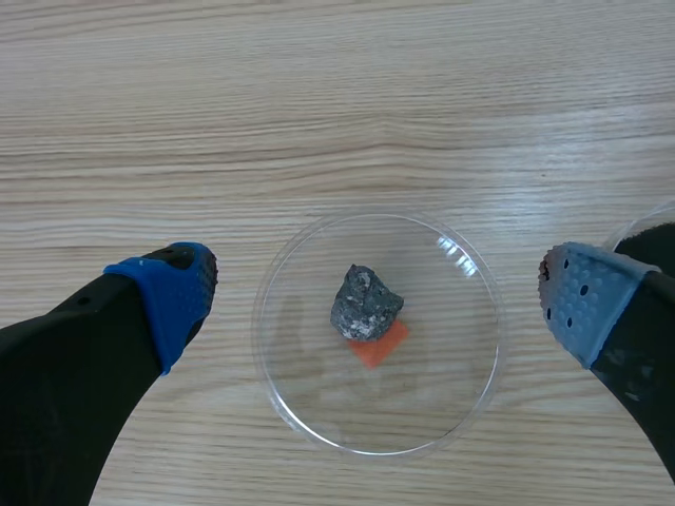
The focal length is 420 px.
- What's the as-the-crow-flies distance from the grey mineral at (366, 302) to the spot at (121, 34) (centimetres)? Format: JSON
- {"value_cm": 18.5}
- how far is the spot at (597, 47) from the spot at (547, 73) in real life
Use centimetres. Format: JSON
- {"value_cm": 2.4}
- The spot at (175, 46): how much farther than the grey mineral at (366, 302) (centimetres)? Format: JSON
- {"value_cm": 4.6}
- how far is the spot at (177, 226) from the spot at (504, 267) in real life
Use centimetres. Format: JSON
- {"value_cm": 13.9}
